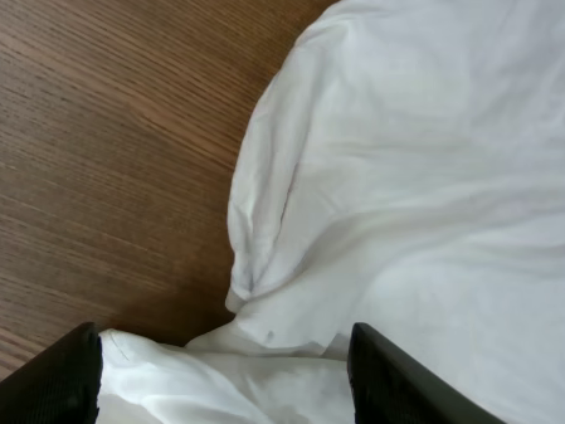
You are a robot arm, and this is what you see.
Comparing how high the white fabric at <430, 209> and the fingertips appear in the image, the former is higher.
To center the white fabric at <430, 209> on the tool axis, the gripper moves 4.7 inches right and 1.6 inches down.
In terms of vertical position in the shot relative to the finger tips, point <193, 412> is further down.
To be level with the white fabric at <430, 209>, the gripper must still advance 5.6 inches.
